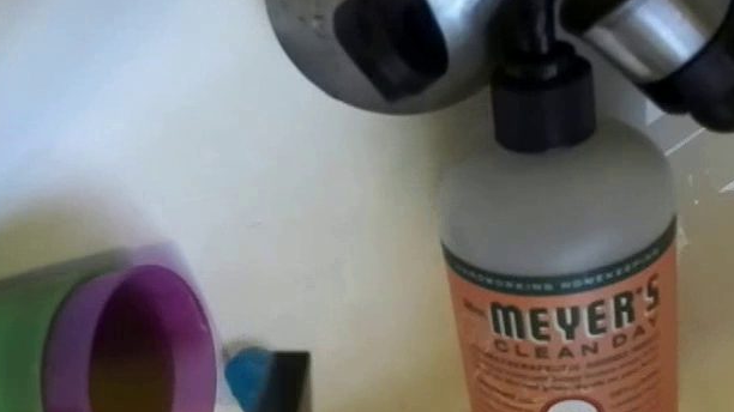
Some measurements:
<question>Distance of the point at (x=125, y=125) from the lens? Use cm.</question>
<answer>28.5 cm</answer>
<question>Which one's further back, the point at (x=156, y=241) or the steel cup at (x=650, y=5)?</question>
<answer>the point at (x=156, y=241)</answer>
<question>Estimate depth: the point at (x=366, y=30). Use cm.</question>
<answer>20.9 cm</answer>
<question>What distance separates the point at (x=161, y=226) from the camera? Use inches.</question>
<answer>12.0 in</answer>
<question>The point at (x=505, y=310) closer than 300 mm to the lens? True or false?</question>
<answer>true</answer>
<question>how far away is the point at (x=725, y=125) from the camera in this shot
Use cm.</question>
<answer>23.0 cm</answer>
